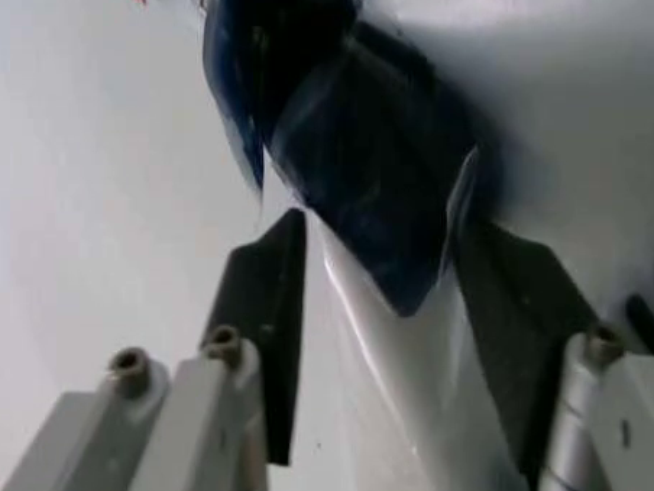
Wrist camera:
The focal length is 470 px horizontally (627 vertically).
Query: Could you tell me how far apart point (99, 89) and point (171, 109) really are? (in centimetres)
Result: 5.4
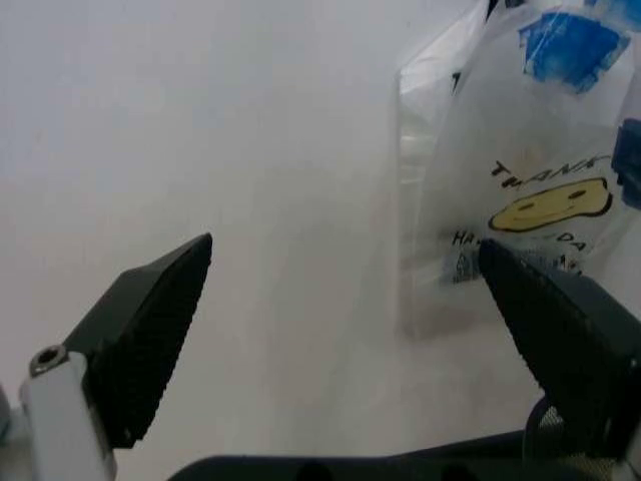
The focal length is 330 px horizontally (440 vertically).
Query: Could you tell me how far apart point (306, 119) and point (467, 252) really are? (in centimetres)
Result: 26.4
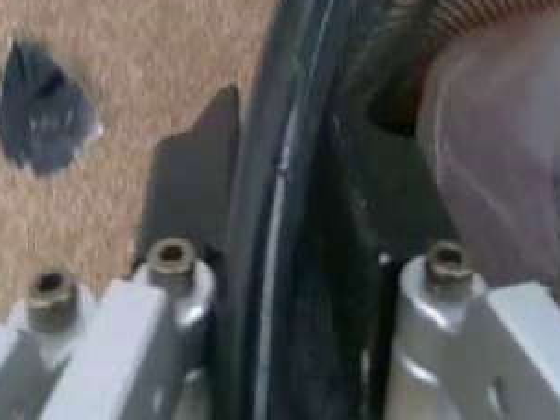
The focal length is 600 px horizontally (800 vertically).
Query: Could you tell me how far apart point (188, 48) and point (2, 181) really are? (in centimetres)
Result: 11.6
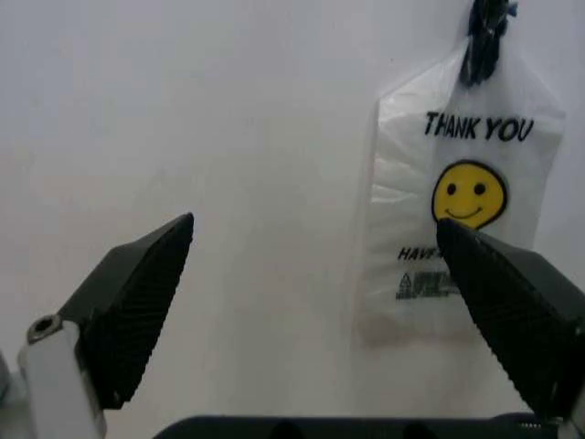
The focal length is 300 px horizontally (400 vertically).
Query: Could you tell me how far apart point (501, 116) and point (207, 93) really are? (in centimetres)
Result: 42.0
